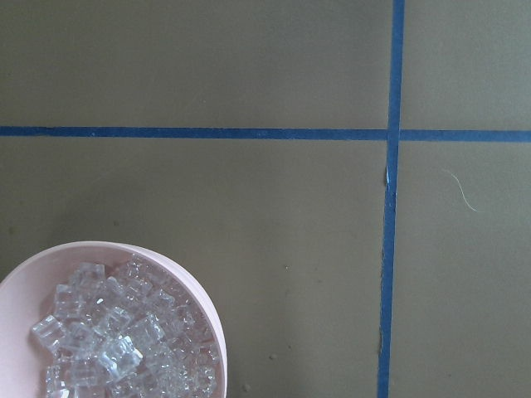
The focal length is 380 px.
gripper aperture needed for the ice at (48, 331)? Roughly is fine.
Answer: About 26 mm, judging by the image.
